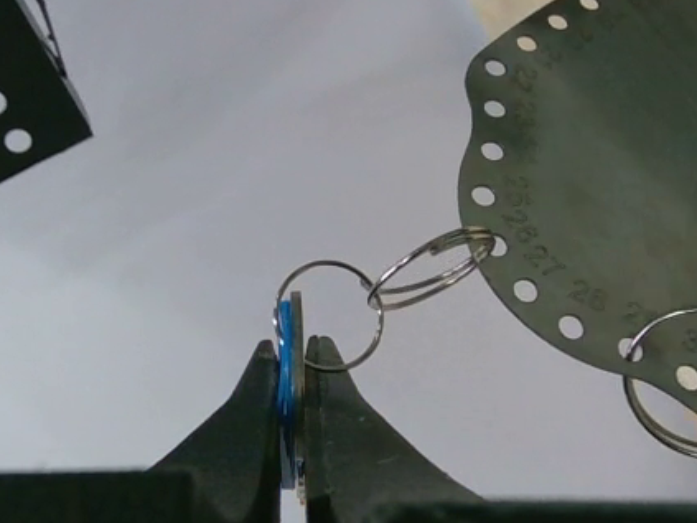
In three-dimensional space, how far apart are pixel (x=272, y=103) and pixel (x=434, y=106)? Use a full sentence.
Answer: The 3D distance between pixel (x=272, y=103) and pixel (x=434, y=106) comes to 18.8cm.
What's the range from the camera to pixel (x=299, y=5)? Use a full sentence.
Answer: The picture puts pixel (x=299, y=5) at a depth of 86.1cm.
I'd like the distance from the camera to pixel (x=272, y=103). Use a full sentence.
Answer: The range from the camera to pixel (x=272, y=103) is 83.0cm.
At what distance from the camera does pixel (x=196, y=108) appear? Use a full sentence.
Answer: Looking through the camera, pixel (x=196, y=108) is about 82.5cm away.
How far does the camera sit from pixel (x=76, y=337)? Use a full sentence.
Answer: The camera sees pixel (x=76, y=337) at a depth of 75.8cm.
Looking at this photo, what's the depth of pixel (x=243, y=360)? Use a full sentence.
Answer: The camera is separated from pixel (x=243, y=360) by 76.1cm.
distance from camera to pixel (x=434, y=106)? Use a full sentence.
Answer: The distance between the lens and pixel (x=434, y=106) is 83.6cm.
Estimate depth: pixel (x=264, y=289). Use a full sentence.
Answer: Pixel (x=264, y=289) appears at a camera distance of 78.0cm.
